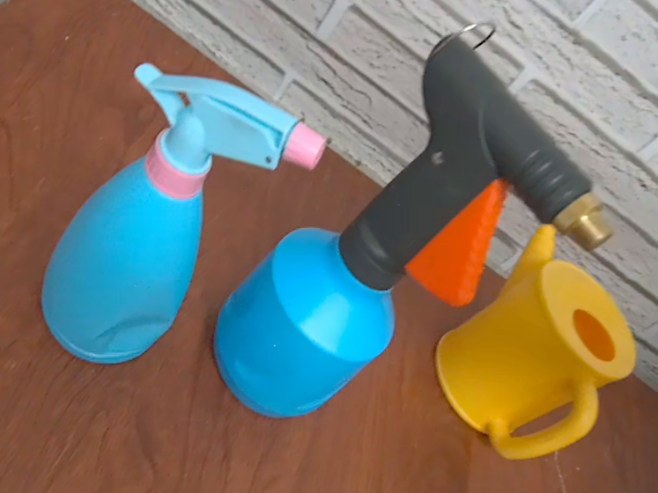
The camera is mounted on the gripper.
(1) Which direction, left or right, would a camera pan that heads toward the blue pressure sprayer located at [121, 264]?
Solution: Left
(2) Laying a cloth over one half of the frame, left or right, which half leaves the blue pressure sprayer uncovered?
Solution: Right
